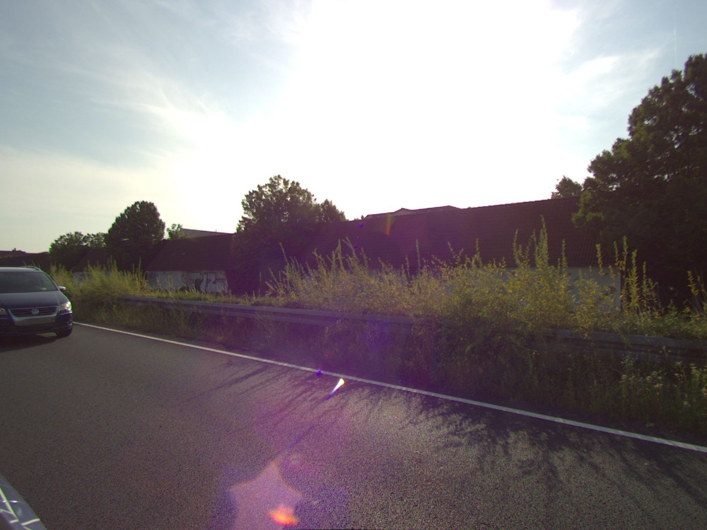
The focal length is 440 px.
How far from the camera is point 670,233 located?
18.4 meters

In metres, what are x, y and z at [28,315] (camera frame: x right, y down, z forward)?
(-8.03, 1.22, 10.74)

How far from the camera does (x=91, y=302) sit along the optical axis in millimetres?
16015

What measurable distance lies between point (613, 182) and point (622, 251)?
11.4 ft

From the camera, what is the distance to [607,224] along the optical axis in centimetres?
2009

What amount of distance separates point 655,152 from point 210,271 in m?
40.4

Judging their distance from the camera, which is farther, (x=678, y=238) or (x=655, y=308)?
(x=678, y=238)

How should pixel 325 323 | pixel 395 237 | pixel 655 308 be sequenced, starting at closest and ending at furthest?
pixel 655 308
pixel 325 323
pixel 395 237

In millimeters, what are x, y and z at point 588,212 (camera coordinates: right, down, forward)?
(12139, -2663, 23079)

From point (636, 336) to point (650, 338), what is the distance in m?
0.15

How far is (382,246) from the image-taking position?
109 ft

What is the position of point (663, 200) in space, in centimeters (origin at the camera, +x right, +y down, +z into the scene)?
(1235, -249, 1786)

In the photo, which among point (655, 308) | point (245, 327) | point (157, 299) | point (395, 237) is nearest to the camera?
point (655, 308)

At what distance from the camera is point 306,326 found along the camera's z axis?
9142 millimetres

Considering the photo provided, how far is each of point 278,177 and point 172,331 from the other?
101ft

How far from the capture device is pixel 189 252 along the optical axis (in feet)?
175

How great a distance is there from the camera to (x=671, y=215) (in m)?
17.8

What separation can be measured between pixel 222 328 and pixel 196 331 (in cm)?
64

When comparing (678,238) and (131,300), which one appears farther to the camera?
(678,238)

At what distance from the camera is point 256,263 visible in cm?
3735

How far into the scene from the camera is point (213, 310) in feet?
36.2

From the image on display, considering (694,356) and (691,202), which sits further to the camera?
(691,202)

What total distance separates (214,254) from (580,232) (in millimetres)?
37360
